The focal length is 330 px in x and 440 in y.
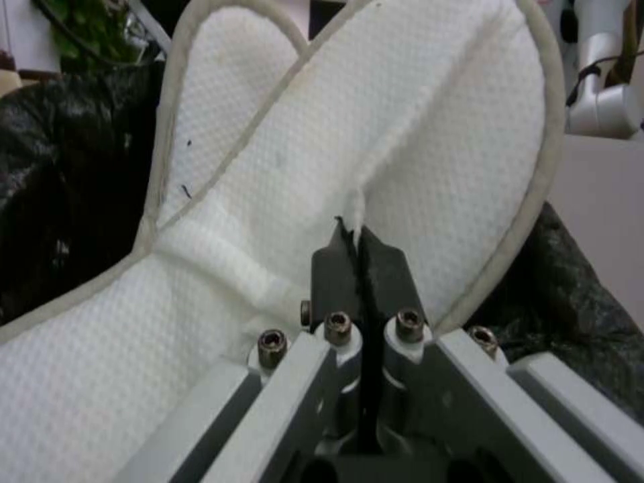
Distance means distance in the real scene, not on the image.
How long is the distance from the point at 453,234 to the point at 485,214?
15 millimetres

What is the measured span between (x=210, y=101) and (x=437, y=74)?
11.7 centimetres

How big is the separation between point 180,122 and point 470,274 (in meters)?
0.155

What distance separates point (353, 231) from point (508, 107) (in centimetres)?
7.6

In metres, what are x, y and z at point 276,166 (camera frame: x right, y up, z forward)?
(-0.023, 0.028, 0.160)

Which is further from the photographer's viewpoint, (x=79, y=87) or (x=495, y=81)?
(x=79, y=87)

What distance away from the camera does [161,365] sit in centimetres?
14.1

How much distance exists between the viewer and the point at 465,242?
136 mm

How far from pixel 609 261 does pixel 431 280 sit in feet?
1.880

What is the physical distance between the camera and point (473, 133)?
137 millimetres

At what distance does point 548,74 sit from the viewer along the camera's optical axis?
0.137 m

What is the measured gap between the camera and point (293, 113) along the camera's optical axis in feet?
0.531

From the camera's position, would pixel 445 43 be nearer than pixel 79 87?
Yes

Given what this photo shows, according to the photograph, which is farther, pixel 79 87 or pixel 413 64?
pixel 79 87

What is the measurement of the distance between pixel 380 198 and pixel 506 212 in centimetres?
5.2

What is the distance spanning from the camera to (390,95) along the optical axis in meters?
0.145

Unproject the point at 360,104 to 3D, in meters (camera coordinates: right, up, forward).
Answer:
(0.017, 0.047, 0.151)

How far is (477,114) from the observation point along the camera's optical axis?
137 mm

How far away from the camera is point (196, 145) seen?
17.6 centimetres

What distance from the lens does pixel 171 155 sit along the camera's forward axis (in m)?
0.173

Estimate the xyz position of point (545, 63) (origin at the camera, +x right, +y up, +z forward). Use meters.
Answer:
(0.093, 0.056, 0.137)
